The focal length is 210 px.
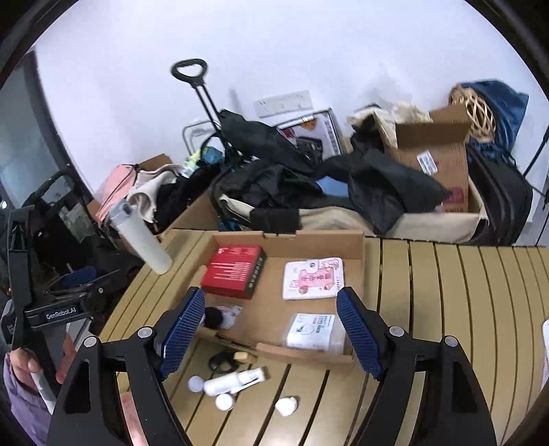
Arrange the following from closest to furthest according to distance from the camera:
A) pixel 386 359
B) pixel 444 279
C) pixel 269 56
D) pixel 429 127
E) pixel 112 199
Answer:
pixel 386 359 < pixel 444 279 < pixel 429 127 < pixel 269 56 < pixel 112 199

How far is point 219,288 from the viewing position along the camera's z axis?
38.5 cm

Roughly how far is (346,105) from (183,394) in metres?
0.994

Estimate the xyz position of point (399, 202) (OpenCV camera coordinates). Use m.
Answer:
(0.262, -0.061, 0.371)

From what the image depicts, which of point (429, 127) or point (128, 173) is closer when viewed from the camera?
point (429, 127)

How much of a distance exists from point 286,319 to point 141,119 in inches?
56.57

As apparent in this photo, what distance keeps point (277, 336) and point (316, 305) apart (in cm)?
8.4

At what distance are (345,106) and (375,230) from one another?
1.894ft

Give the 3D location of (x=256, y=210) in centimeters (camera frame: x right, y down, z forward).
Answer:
(-4.1, -6.4, 60.3)

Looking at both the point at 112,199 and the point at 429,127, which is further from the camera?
the point at 112,199

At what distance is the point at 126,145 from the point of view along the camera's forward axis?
124.2 centimetres

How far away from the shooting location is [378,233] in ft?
1.290

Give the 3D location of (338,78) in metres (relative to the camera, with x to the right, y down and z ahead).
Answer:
(0.257, -0.585, 0.618)

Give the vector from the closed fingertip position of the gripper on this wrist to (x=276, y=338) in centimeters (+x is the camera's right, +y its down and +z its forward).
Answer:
(0.8, 13.4, 18.3)

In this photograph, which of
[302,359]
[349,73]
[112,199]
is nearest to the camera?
[302,359]

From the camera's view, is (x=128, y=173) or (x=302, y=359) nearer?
(x=302, y=359)

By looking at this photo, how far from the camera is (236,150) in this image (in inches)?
30.73

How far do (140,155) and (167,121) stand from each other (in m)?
0.447

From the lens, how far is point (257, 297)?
1.253 feet

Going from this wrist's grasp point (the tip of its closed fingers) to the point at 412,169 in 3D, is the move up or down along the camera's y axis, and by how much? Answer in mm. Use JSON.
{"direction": "up", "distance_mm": 154}

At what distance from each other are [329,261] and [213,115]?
710 millimetres

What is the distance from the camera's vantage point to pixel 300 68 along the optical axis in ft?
2.102

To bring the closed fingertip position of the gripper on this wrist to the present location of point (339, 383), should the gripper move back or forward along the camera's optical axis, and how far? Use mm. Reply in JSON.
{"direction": "forward", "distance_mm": 101}

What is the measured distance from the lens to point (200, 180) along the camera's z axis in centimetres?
75.8

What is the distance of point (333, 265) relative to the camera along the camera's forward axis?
1.174ft

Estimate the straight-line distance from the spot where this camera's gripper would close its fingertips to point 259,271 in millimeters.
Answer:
289

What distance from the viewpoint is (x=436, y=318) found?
9.37 inches
